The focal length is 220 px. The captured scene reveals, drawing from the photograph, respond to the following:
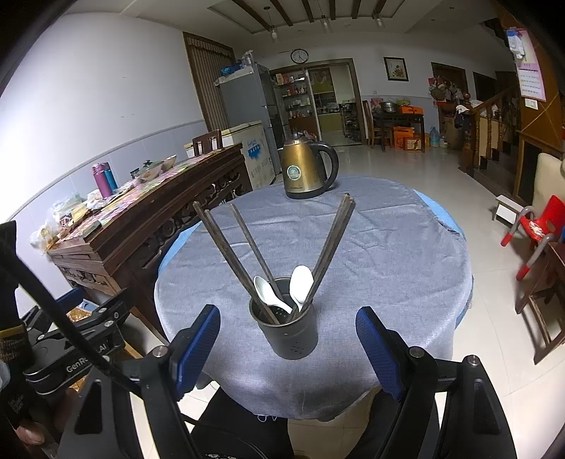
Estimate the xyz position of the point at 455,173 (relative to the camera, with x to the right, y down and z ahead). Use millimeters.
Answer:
(2421, -1083, 2256)

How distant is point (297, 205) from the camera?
720 millimetres

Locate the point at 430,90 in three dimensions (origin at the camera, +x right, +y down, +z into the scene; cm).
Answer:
(319.4, -350.0, 298.7)

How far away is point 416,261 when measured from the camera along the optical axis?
15.76 inches

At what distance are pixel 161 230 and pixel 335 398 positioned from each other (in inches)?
27.18

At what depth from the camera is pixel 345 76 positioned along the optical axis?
3623 mm

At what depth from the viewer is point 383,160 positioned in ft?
9.952

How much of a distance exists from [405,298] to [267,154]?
278.7cm

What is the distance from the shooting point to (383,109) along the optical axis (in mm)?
3131

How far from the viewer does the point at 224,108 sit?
2708 millimetres

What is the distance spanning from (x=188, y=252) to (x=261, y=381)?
18.49 inches

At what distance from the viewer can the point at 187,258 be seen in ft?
1.950

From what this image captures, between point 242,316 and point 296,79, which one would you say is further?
point 296,79

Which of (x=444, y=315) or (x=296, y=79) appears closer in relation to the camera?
(x=444, y=315)

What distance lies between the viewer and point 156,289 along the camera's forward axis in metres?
0.503

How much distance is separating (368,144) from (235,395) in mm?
4958

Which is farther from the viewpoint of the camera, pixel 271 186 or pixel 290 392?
pixel 271 186

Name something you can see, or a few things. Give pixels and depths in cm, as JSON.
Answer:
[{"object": "gold electric kettle", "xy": [307, 170], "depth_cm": 70.9}, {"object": "dark grey utensil cup", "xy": [288, 334], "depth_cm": 25.4}, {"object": "round table", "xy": [388, 254], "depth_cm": 43.8}]
